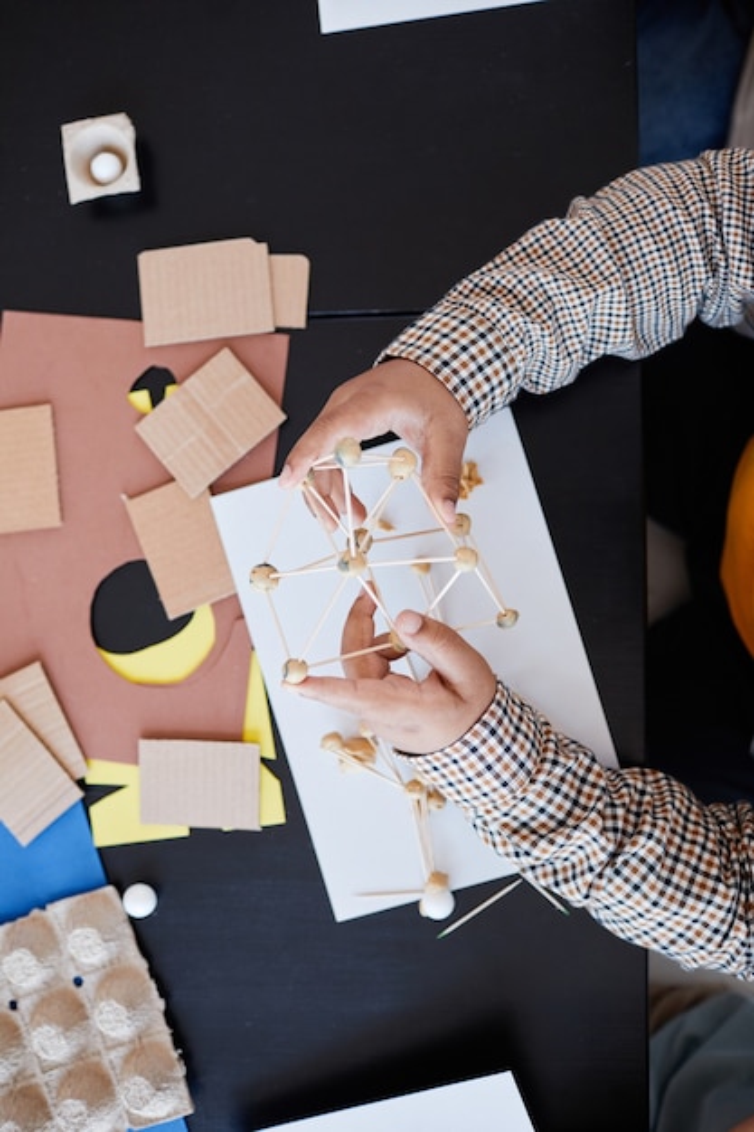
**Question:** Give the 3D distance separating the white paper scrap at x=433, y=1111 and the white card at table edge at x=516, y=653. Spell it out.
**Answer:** Thirty-one centimetres.

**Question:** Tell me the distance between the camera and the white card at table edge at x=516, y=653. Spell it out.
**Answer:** One hundred ten centimetres.

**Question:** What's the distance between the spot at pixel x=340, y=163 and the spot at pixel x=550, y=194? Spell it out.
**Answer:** Fifteen centimetres.

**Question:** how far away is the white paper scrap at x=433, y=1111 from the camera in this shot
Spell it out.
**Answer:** One hundred nine centimetres.

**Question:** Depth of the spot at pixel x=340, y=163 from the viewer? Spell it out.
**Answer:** One hundred fourteen centimetres.

